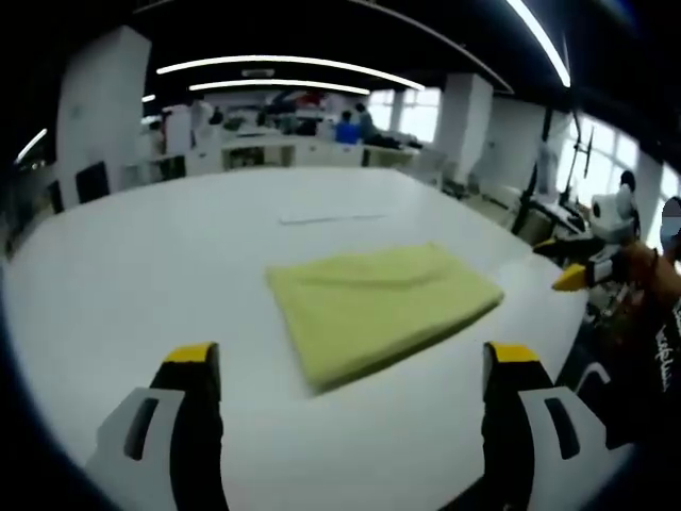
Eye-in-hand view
In camera coordinates, the folded yellow garment @ (381, 306) has a depth of 32.0 centimetres.
Looking at the surface at (395, 99) and the white table @ (160, 266), the one further back is the surface at (395, 99).
The scene depth at the surface at (255, 202) is 61.2 centimetres.
The surface at (446, 312) appears at a camera distance of 32.1 centimetres.
The surface at (163, 220) lies at roughly 46.6 centimetres from the camera.
